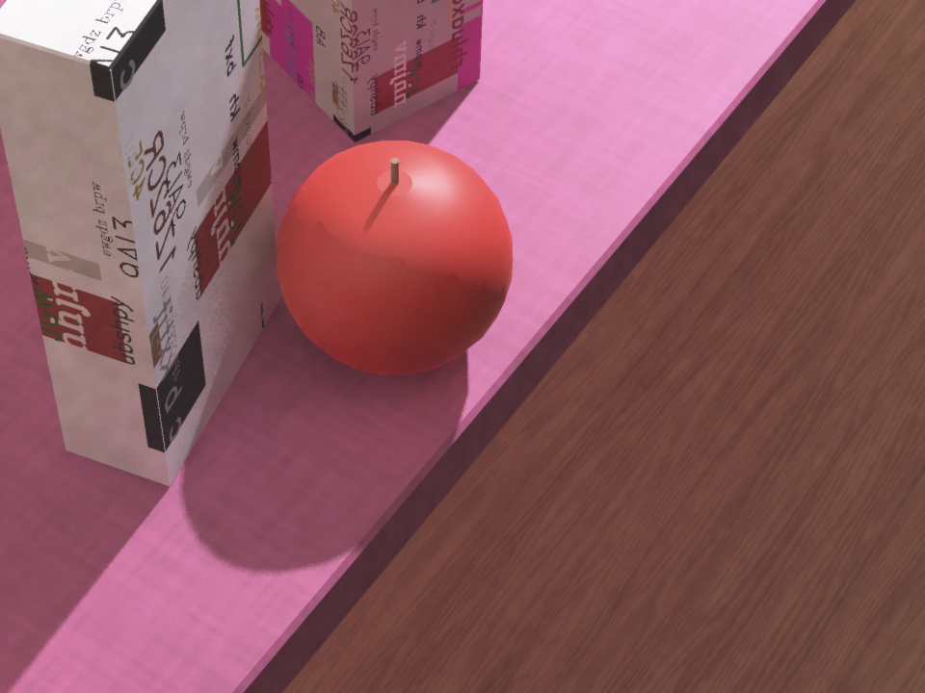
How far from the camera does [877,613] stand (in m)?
1.617

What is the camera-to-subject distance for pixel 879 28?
2.018 metres

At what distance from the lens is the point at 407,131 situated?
804mm

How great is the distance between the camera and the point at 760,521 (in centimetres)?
166.7

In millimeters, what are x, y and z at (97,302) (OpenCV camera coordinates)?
(-107, -13, 637)

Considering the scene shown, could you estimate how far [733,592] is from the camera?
162.6 cm

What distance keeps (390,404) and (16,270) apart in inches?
5.64

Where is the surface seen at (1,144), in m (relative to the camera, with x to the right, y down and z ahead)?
(-0.169, -0.074, 0.794)

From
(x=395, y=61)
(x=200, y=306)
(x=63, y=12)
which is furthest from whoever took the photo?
(x=395, y=61)

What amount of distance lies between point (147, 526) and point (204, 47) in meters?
0.165

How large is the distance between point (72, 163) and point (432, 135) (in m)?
0.234

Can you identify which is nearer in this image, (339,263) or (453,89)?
(339,263)

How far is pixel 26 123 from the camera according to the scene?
1.920 feet

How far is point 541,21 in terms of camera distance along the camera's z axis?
33.17 inches

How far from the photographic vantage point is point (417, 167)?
69.4 cm

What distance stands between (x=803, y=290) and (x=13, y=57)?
131.2 centimetres

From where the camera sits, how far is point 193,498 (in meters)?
0.698

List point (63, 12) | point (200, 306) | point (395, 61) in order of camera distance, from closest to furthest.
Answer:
1. point (63, 12)
2. point (200, 306)
3. point (395, 61)

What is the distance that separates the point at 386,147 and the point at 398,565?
95.9 cm

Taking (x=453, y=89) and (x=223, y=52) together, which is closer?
(x=223, y=52)

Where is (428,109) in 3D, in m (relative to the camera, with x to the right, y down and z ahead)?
(-0.013, -0.089, 0.811)

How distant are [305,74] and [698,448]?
0.953 metres

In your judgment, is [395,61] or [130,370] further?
[395,61]
